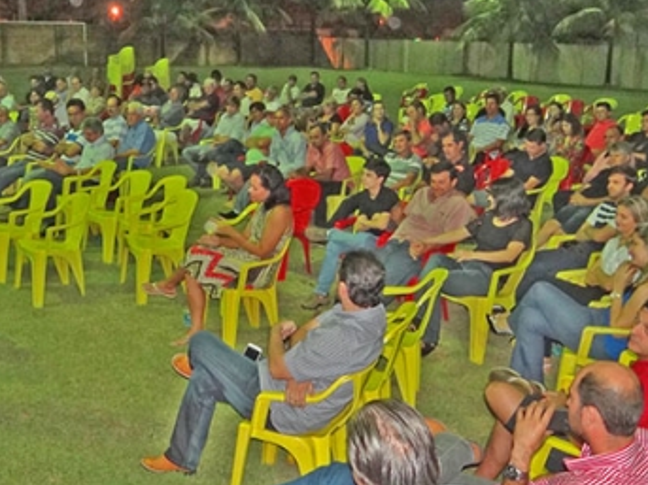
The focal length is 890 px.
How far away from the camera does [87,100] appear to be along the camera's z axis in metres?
14.0

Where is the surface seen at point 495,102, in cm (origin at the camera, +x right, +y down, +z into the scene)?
(225, -184, 1184)

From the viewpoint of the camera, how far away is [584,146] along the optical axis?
1051 cm

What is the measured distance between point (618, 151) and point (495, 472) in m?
4.94

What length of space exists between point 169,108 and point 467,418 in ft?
33.8

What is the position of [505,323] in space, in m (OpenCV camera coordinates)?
(1.25, 0.56, 6.19)

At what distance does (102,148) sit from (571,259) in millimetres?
4850

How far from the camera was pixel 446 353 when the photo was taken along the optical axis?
591 cm

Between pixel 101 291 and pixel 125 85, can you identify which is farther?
pixel 125 85

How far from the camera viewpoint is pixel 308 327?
3.82 m

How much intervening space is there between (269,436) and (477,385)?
6.59 feet

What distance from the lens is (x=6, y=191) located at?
848cm

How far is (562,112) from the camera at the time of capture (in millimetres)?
11561

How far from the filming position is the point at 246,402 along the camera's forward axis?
12.6 feet

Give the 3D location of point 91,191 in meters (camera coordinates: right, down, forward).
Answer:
(-2.01, -0.44, 7.58)

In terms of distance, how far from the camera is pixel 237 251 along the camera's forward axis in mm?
5818

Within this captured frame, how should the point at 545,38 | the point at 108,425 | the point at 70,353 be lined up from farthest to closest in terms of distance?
1. the point at 545,38
2. the point at 70,353
3. the point at 108,425

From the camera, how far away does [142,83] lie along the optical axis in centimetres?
1619

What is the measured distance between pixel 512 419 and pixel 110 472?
6.16 ft

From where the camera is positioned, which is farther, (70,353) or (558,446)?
(70,353)

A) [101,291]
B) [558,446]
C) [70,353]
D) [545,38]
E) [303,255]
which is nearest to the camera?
[558,446]

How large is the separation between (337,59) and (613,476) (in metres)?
39.7

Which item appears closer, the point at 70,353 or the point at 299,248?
the point at 70,353
